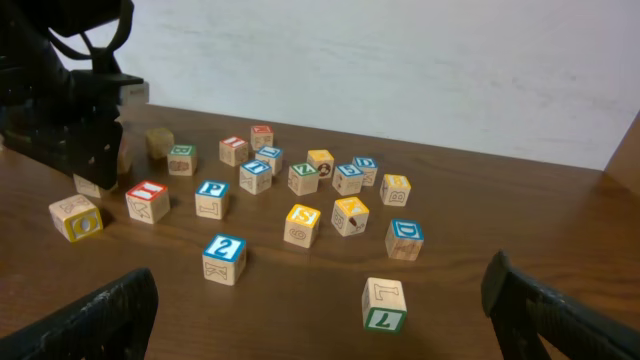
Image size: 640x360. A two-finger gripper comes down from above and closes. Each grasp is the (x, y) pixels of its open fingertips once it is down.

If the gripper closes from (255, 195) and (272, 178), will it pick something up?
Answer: Yes

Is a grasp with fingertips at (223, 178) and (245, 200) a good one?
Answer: No

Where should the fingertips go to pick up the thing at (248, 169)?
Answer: [[235, 172], [277, 194]]

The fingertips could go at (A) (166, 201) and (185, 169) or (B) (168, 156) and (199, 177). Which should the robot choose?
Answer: B

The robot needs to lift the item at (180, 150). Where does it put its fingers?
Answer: [[162, 164], [204, 167]]

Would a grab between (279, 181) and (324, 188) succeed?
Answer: Yes

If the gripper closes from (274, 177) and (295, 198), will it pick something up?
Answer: No

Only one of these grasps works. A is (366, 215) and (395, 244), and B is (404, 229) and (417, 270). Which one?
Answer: B

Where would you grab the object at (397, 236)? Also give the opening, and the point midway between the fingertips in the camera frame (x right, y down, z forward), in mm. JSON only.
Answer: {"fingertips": [[376, 244], [423, 249]], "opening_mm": 52, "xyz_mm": [91, 75, 355]}

